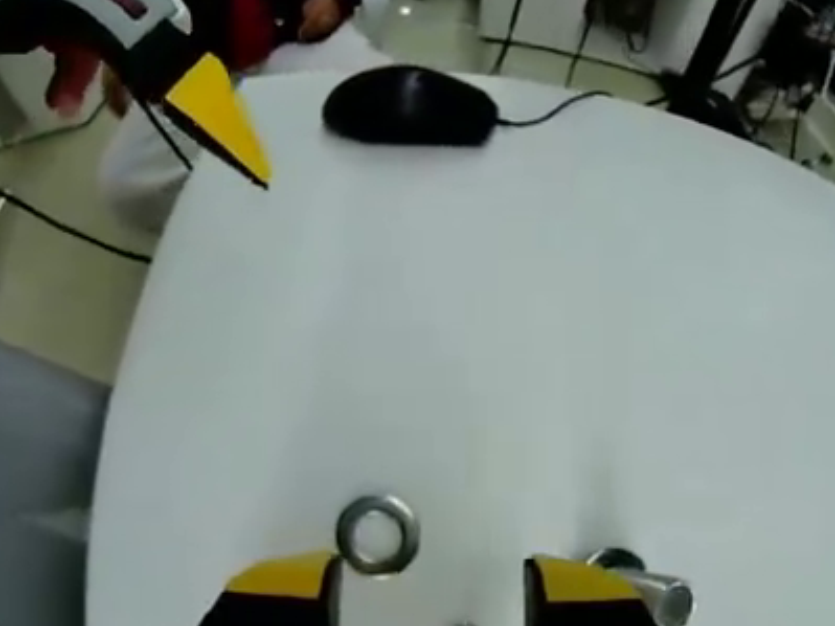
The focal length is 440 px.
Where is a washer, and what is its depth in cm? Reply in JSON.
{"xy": [386, 505], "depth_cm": 18.3}
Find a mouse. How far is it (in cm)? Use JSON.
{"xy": [394, 105], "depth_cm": 23.1}
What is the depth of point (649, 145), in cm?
25.6
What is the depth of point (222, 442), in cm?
19.3
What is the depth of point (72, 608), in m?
0.163
